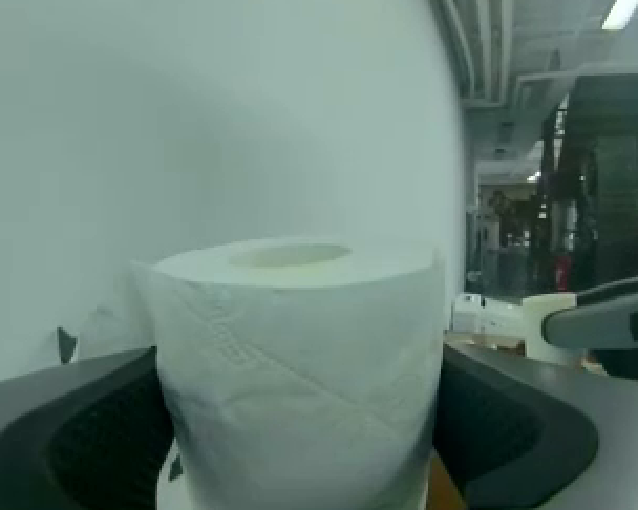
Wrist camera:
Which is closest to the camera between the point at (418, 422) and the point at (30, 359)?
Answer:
the point at (418, 422)
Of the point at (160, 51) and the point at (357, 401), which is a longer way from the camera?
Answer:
the point at (160, 51)
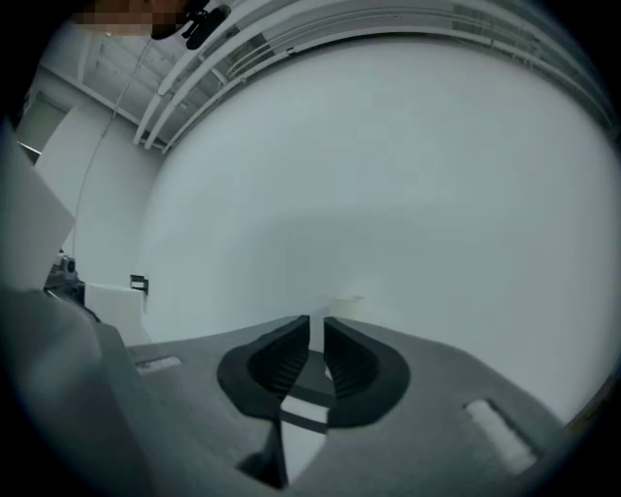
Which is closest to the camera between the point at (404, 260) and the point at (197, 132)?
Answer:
the point at (404, 260)
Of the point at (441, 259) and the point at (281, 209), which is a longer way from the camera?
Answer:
the point at (281, 209)
